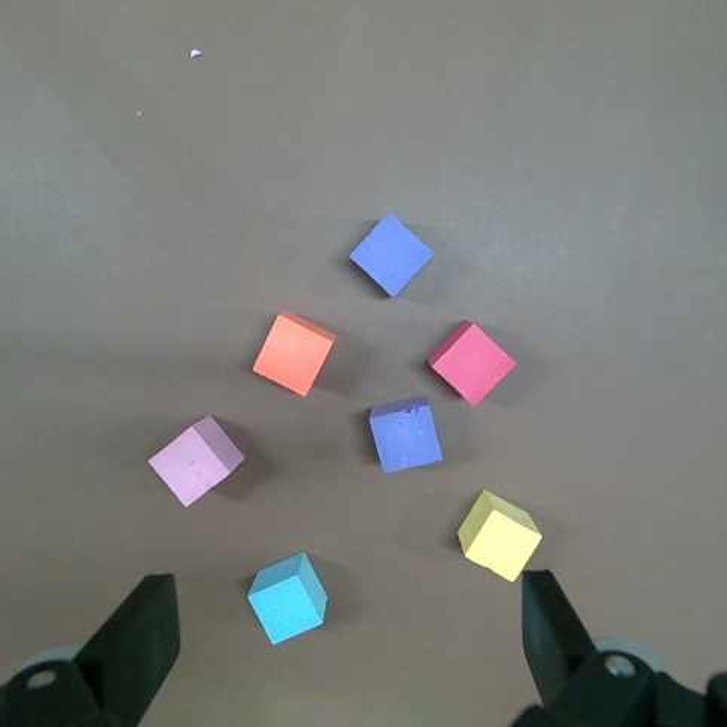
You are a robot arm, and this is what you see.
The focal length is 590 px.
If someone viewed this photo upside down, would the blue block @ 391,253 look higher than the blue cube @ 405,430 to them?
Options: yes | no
no
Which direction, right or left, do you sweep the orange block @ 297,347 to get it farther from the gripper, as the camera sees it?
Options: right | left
left
